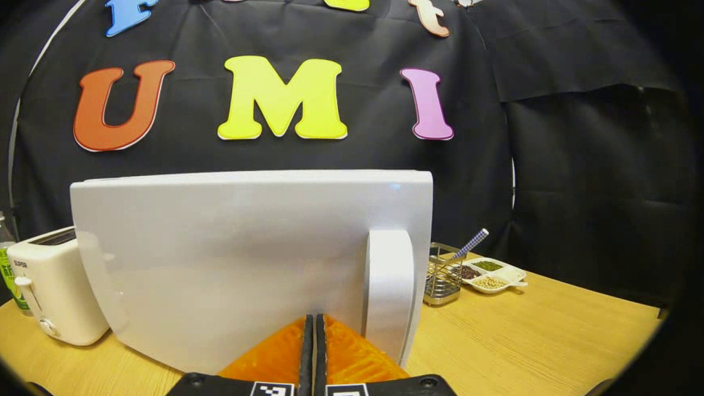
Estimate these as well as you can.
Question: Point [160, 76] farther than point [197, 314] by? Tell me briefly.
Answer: Estimated 321 mm.

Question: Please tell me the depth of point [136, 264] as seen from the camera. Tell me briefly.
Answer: Point [136, 264] sits about 128 mm away.

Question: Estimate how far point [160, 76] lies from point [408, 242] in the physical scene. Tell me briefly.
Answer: They're about 725 mm apart.

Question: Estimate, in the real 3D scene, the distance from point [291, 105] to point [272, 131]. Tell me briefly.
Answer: It's about 93 mm.

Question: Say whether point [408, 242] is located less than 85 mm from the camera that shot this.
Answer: no

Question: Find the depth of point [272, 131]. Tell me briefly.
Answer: That's 579 mm.

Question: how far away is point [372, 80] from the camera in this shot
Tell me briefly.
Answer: 677 mm from the camera.

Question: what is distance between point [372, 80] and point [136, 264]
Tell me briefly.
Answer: Roughly 736 mm in a straight line.

